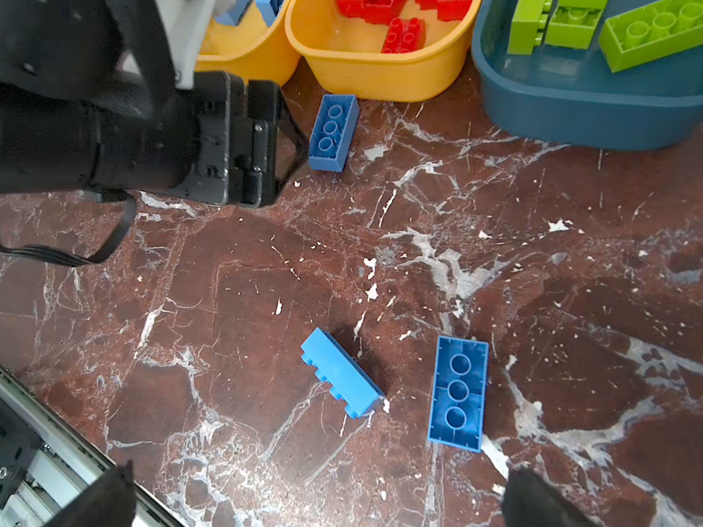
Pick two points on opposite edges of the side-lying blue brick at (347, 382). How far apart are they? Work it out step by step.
Physical size ≈ 6.5 cm
Edge pixels: (306, 338), (372, 410)
Apparent size = √((372 - 306)² + (410 - 338)²) = 98 px
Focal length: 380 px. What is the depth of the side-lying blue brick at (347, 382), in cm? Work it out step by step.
Depth = focal length · physical size / apparent size = 380 · 6.5 / 98 = 25.2 cm
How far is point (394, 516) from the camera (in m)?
0.256
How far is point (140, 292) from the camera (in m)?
0.389
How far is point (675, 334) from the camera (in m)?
0.234
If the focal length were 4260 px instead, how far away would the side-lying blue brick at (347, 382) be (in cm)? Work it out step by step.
Depth = focal length · physical size / apparent size = 4260 · 6.5 / 98 = 282.6 cm
